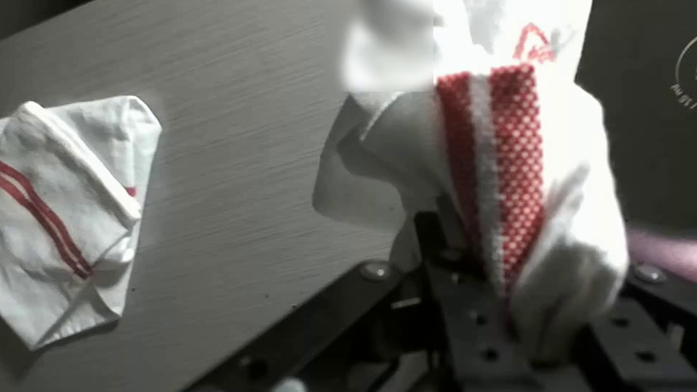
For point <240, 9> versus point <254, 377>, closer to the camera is point <254, 377>.
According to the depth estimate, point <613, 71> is 36.3 cm from the camera.
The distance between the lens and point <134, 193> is 46.3 cm.
